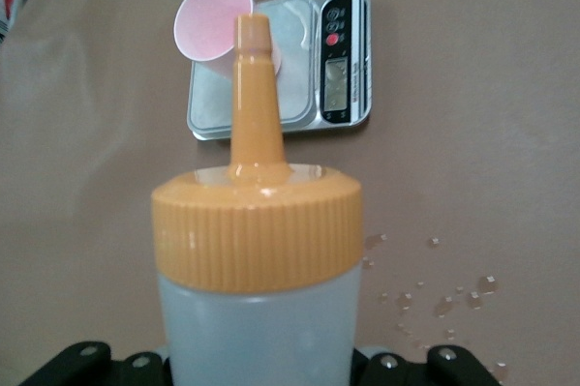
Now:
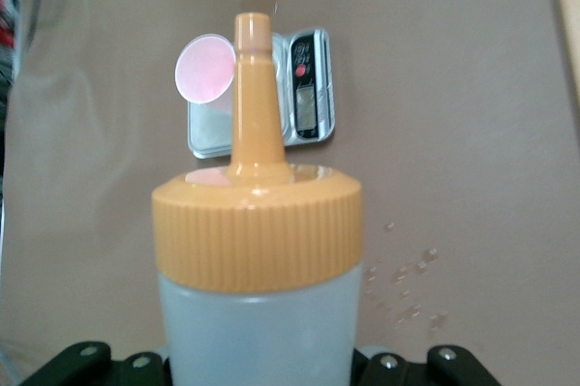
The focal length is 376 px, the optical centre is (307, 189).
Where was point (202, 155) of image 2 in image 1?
[203, 136]
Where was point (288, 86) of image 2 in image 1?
[315, 57]
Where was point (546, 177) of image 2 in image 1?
out of view
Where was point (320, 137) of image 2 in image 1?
[352, 122]
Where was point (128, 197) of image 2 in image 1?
[114, 183]
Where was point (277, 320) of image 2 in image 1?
moved
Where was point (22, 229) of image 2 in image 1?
out of view
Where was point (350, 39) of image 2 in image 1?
[395, 5]
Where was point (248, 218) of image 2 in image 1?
moved
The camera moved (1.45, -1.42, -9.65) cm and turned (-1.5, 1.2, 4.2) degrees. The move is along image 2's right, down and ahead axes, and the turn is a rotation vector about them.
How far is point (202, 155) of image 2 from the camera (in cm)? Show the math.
In image 1: (203, 136)
Lens distortion: small
With the camera's turn undone = (203, 136) rotated by (1.5, -1.2, -4.2) degrees = (190, 134)
Parallax in y = 134 - 155 = -21 px
Pixels from centre = 134 - 189 = -55 px
Depth = (focal length · move down - pixels from centre · move ahead) / parallax = (376 · (-1.42) - (-55) · (-9.65)) / (-21) = (-533.92 - 530.75) / (-21) = -1064.67 / (-21) = 50.7 cm
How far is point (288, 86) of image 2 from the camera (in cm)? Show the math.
In image 1: (315, 57)
Lens distortion: small
With the camera's turn undone = (315, 57) rotated by (1.5, -1.2, -4.2) degrees = (297, 46)
Parallax in y = 46 - 86 = -40 px
Pixels from centre = 46 - 189 = -143 px
Depth = (focal length · move down - pixels from centre · move ahead) / parallax = (376 · (-1.42) - (-143) · (-9.65)) / (-40) = (-533.92 - 1379.95) / (-40) = -1913.87 / (-40) = 47.8 cm
